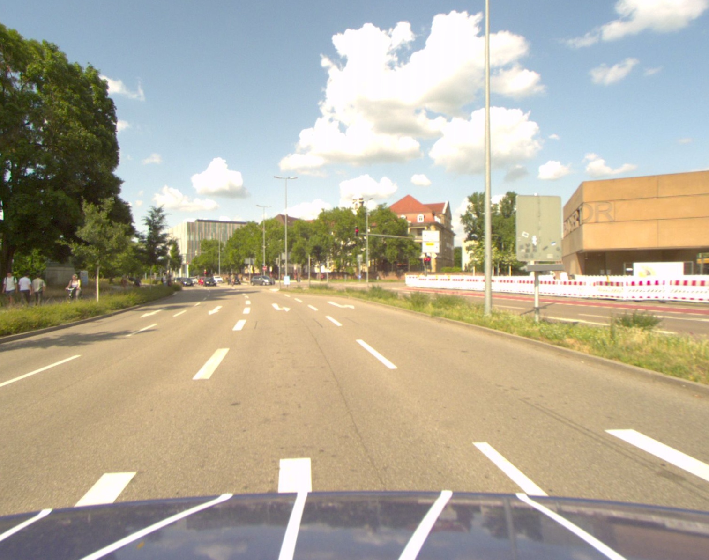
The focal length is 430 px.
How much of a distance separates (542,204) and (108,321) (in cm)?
1575

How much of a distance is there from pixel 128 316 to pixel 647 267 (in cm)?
3203

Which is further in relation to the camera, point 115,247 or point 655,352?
point 115,247

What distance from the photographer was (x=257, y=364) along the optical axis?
26.0 ft

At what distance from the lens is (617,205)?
3061cm

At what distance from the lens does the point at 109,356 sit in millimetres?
8978

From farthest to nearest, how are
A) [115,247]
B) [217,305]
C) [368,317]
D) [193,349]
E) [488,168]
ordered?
[217,305], [115,247], [368,317], [488,168], [193,349]

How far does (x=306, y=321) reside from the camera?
14746 mm

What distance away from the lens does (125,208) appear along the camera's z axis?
31.3 m

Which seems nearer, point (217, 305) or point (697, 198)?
point (217, 305)

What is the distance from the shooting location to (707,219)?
29.2 meters

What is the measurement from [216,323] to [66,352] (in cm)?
571

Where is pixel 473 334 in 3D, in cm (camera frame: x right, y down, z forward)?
(283, 135, 1098)

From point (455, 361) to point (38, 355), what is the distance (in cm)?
908

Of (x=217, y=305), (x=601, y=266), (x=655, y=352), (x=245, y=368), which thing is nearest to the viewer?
(x=245, y=368)

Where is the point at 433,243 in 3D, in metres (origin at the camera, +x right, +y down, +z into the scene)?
(7.93, -3.86, 47.25)

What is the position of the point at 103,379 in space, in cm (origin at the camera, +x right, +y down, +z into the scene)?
(-436, 171, 684)

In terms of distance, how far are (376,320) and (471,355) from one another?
6.33m

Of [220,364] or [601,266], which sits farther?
[601,266]

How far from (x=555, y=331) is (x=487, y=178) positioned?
4859 mm

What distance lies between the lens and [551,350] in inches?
326

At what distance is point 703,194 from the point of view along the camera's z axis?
29.2m

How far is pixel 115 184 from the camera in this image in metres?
27.8
